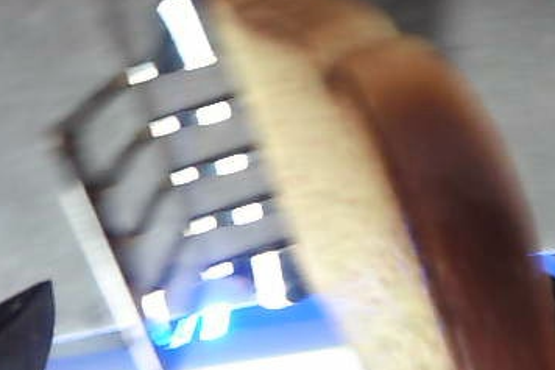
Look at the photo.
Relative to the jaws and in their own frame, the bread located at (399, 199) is 1.5 cm right, 3.0 cm up and 2.2 cm back.
